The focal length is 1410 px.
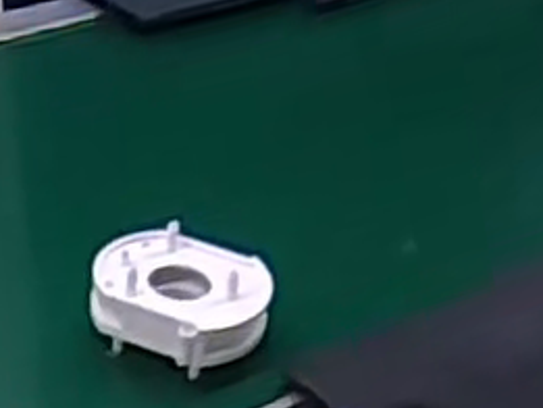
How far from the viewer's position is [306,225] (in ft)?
2.528

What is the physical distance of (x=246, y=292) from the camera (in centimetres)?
56.1

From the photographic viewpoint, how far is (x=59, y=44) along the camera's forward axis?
92.7 centimetres

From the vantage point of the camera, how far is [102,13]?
3.066ft

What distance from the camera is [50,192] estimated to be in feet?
3.170

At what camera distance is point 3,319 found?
3.288 ft

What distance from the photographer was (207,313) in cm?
55.1

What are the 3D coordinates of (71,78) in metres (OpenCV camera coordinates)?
(-0.133, -0.083, 0.933)

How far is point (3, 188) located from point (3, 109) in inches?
2.28

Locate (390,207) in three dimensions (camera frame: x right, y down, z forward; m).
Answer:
(0.063, 0.002, 0.757)

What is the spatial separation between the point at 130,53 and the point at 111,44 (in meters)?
0.014

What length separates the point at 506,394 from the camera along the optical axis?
0.547m

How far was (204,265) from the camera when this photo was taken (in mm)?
573

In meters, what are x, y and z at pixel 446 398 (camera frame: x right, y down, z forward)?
(0.067, 0.075, 0.546)
